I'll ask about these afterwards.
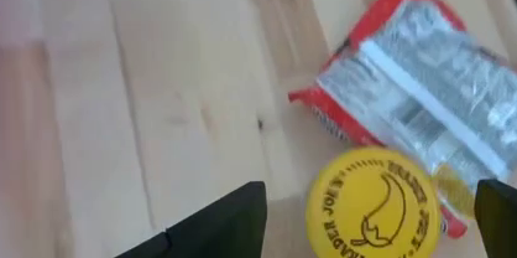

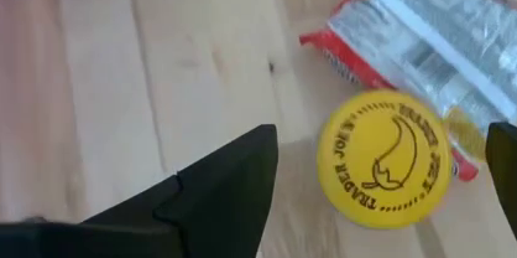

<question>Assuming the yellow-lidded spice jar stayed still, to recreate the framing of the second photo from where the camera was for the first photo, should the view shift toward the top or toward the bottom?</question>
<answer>toward the bottom</answer>
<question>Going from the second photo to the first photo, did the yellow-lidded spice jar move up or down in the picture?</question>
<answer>down</answer>
